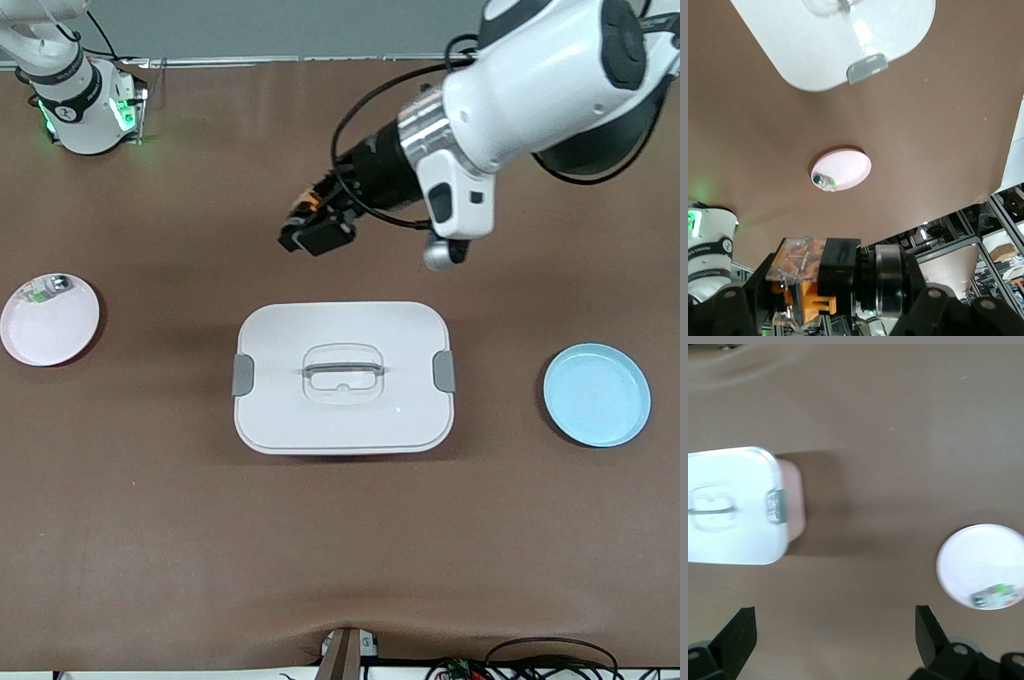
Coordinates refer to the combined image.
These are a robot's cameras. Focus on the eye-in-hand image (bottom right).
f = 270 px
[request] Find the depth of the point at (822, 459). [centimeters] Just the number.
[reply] 63.9
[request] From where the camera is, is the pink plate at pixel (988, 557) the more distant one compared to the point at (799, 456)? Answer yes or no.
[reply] no
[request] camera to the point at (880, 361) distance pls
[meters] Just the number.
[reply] 0.570
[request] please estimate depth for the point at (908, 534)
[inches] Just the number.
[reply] 24.0
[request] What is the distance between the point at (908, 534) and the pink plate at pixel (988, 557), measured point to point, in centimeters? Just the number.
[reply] 17.1
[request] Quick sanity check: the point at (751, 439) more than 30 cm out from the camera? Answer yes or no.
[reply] yes
